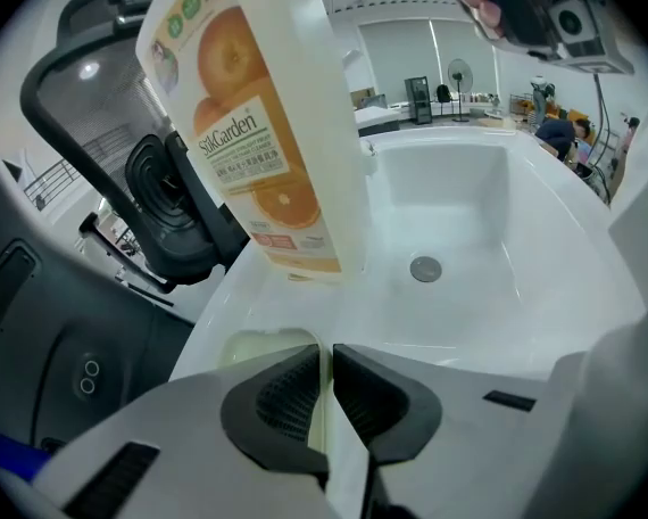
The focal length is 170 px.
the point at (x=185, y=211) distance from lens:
38.6 cm.
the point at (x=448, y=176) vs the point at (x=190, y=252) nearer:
The point at (x=448, y=176).
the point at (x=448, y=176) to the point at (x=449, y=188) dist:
2.5 cm.
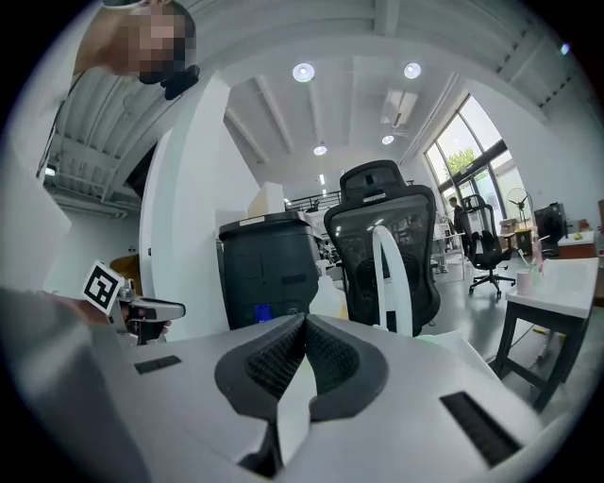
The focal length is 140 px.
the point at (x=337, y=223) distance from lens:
68.0 cm.
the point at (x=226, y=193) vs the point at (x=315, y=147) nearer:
The point at (x=226, y=193).
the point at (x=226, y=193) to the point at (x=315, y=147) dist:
483.9 cm.
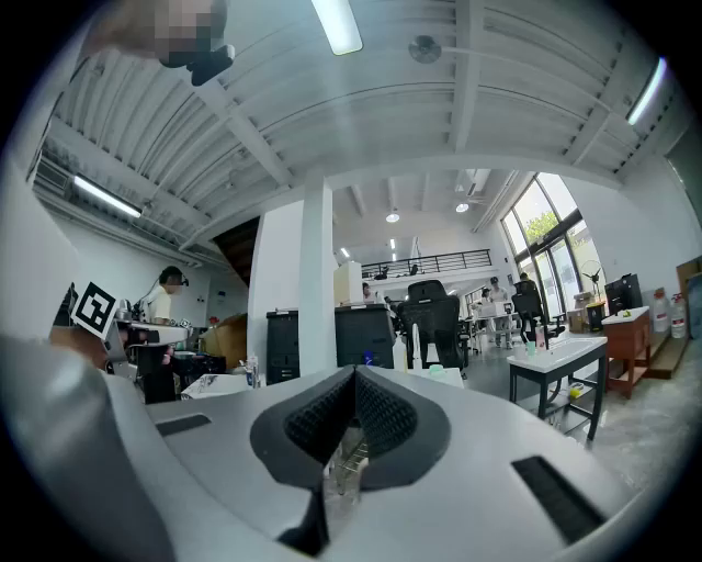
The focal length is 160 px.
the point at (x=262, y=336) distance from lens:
169.6 cm.
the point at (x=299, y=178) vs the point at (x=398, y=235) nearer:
The point at (x=299, y=178).
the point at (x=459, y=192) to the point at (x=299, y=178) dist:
644.5 cm.
